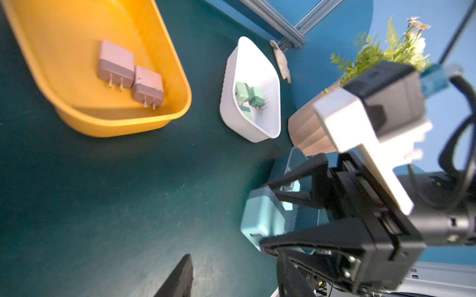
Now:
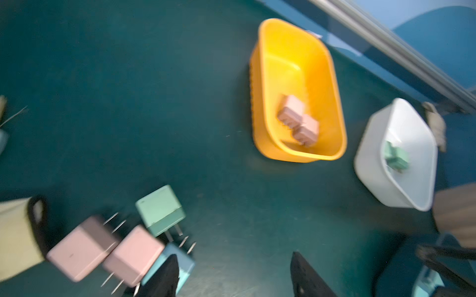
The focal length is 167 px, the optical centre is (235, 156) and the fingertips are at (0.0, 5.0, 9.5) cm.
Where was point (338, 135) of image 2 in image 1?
[183, 85]
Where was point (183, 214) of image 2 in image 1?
out of view
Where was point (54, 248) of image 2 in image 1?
out of view
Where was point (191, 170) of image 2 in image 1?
out of view
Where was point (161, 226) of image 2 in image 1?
out of view
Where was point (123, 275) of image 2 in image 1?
out of view
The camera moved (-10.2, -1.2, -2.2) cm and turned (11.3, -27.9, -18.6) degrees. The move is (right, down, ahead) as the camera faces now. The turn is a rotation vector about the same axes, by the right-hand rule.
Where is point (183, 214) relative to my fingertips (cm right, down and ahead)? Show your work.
Same point in image 1: out of view, so can't triangulate
Estimated depth ≈ 20.7 cm
Right of the camera ≈ -6.4 cm
Down from the camera ≈ 6.8 cm
Offset = (right, down, depth) − fingertips = (-6.4, 6.8, 20.7) − (0.0, 5.0, 9.5) = (-6.4, 1.8, 11.2) cm
If I closed now, would that point be between the fingertips? no
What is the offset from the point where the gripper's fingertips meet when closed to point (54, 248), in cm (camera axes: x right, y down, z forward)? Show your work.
Same point in image 1: out of view, so can't triangulate
Estimated depth ≈ 16.0 cm
Right of the camera ≈ -17.5 cm
Down from the camera ≈ 8.3 cm
Offset = (right, down, depth) − fingertips = (-17.5, 8.3, 16.0) − (0.0, 5.0, 9.5) = (-17.5, 3.3, 6.5) cm
If I closed now, would that point be between the fingertips? no
